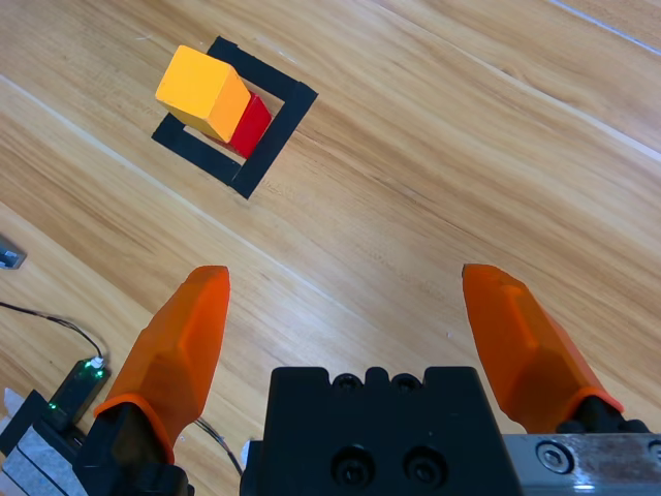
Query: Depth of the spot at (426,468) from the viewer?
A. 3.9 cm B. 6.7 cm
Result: B
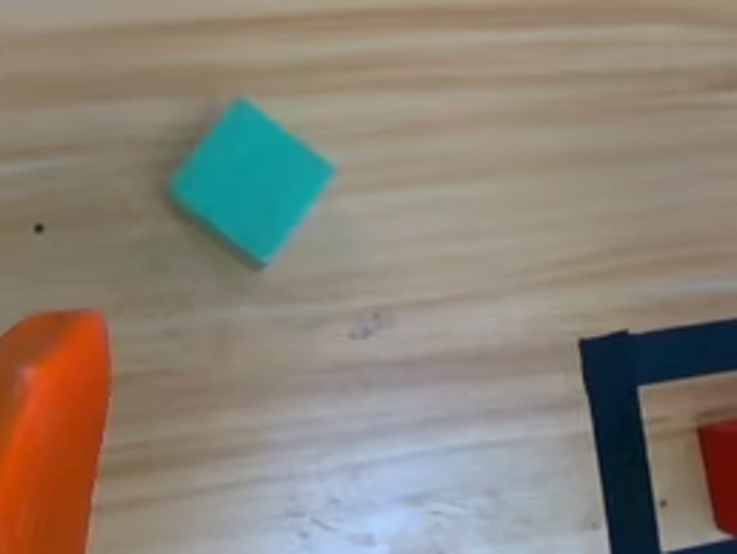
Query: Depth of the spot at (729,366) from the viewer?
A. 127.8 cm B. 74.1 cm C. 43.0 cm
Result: C
